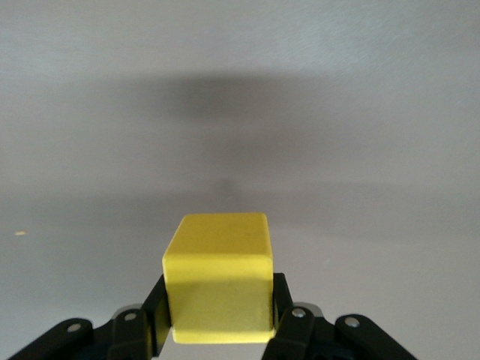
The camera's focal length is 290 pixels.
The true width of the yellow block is 0.049 m.
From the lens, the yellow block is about 0.128 m away.
